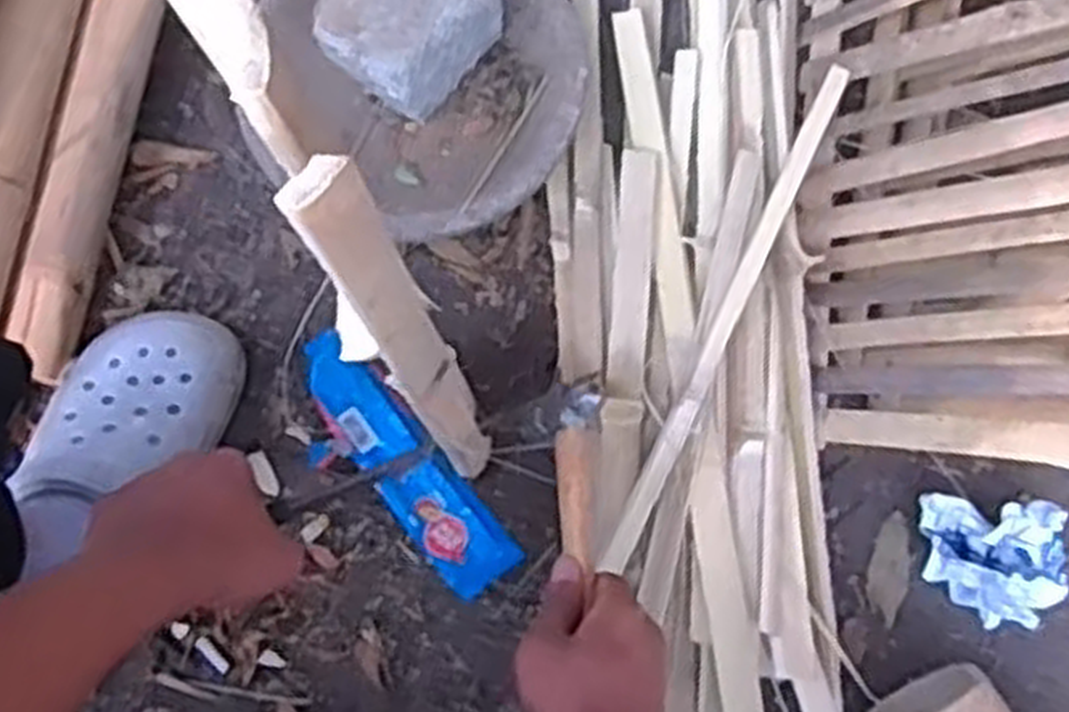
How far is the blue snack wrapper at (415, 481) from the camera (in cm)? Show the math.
Edge pixels: (305, 348), (499, 581)
True span ≈ 21.6 cm
Apparent span = √((499 - 305)² + (581 - 348)²) = 303 px
Focal length ≈ 1150 px
Distance from the camera = focal length × true span / apparent span = 1150 × 21.6 / 303 = 82.0 cm
